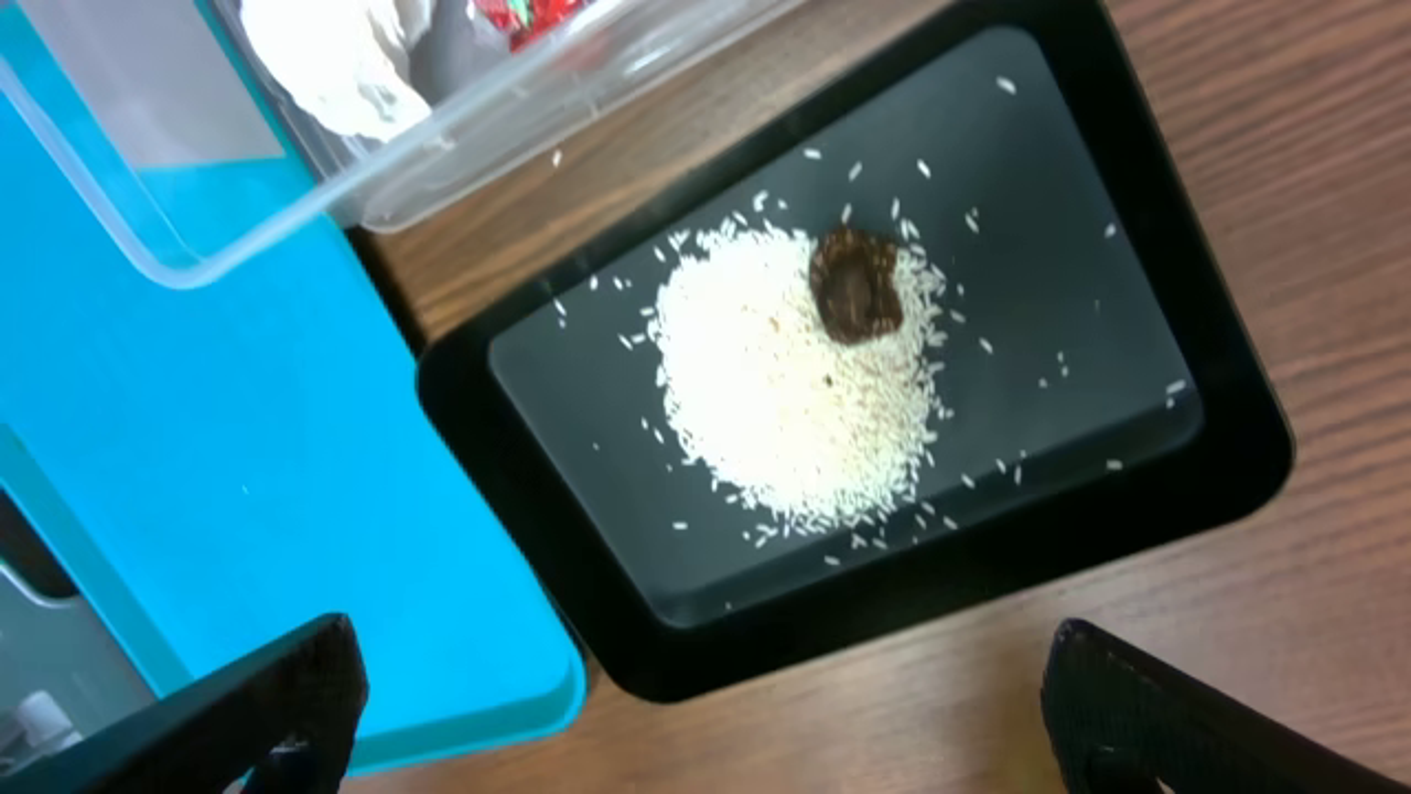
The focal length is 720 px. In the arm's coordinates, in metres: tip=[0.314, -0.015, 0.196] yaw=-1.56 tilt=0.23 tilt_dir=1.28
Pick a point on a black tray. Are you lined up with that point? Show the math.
Black tray: at (697, 609)
Where the gripper would land: (814, 312)
Gap right in the image ≈ -0.047 m
Gap up in the image ≈ -0.151 m
Image right, in the arm's axes = (cos(yaw), sin(yaw)) = (cos(-1.56), sin(-1.56)) = (0.011, -1.000)
Image up, in the arm's axes = (-sin(yaw), cos(yaw)) = (1.000, 0.011)
Move = gap right × image right + gap up × image up = -0.047 × (0.011, -1.000) + (-0.151) × (1.000, 0.011) = (-0.152, 0.045) m
New position = tip + move = (0.314, -0.015) + (-0.152, 0.045) = (0.162, 0.030) m
Length of the move = √((-0.152)² + 0.045²) = 0.159 m
Lined up (within 0.02 m)? 0.159 ≥ 0.02, so no
